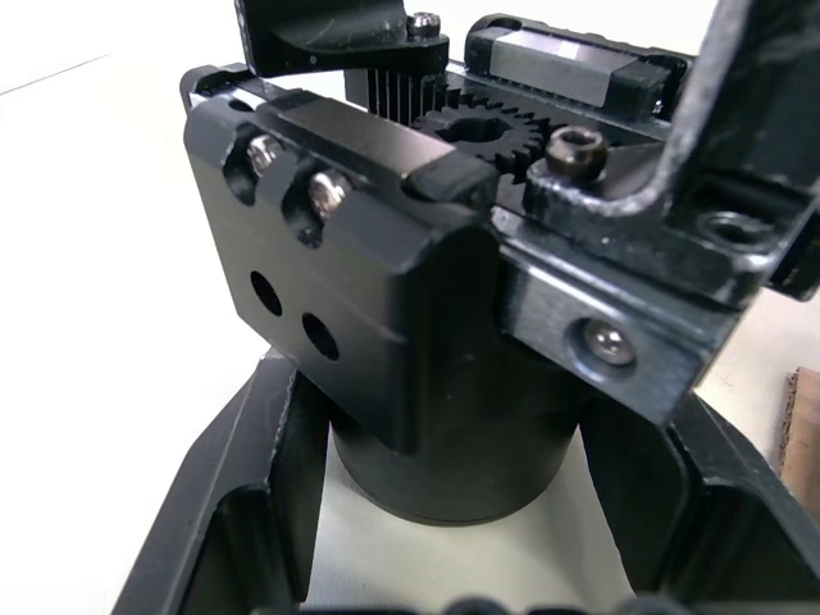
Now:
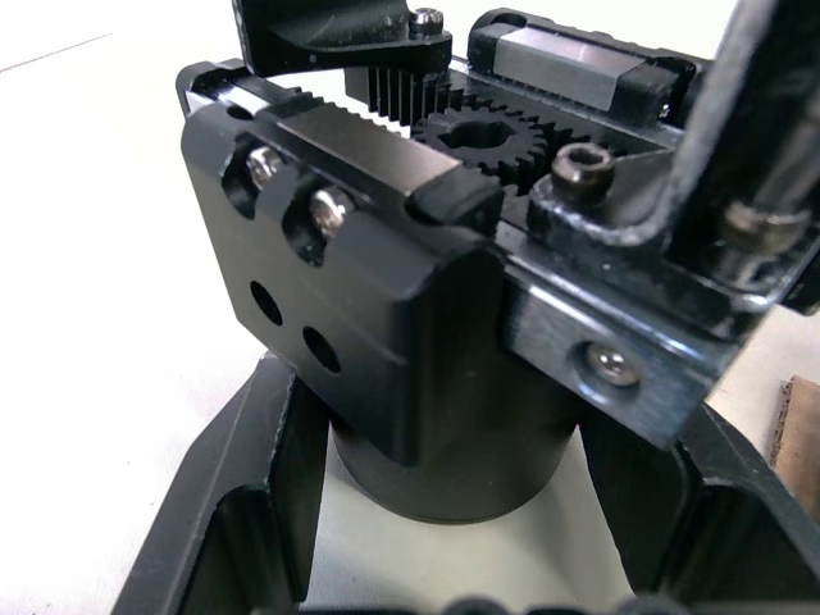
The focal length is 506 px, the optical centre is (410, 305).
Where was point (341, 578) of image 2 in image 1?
[342, 581]
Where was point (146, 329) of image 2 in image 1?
[148, 339]
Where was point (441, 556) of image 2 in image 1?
[448, 556]
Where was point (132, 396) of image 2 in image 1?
[135, 405]
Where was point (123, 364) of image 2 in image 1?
[126, 374]
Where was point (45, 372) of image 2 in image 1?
[48, 384]
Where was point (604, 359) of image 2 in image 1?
[601, 338]
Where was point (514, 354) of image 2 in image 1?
[512, 337]
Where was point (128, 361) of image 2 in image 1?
[131, 371]
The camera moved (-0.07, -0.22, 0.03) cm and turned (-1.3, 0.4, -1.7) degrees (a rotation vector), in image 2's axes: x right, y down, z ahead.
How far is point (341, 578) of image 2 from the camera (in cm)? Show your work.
Same point in image 1: (342, 581)
Lens distortion: small
With the camera's turn undone = (342, 581) rotated by (1.3, -0.4, 1.7) degrees = (331, 564)
Disparity in y = 564 − 578 = -14 px
Pixels from centre = 564 − 305 = 259 px
Depth = (focal length × move down − pixels from centre × move ahead) / disparity = (506 × (-0.22) − 259 × 0.03) / (-14) = (-111.32 − 7.77) / (-14) = -119.09 / (-14) = 8.5 cm
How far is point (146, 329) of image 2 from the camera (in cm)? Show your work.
Same point in image 1: (148, 339)
Lens distortion: small
With the camera's turn undone = (148, 339) rotated by (1.3, -0.4, 1.7) degrees = (143, 320)
Disparity in y = 320 − 329 = -9 px, too small to triangulate
Depth by eye ≈ 11.7 cm
